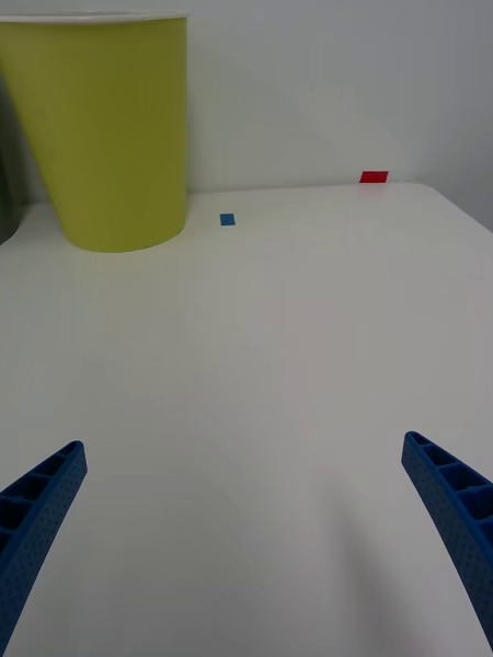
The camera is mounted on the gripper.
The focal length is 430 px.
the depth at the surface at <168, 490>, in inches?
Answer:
around 10.4 in
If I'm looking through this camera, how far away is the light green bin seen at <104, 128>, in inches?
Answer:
around 16.3 in
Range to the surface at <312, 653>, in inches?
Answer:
around 7.8 in
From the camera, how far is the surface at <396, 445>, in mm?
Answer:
around 290 mm
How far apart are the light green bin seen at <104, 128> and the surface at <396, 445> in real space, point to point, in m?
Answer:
around 0.382 m
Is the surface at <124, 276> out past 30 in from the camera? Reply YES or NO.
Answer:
NO
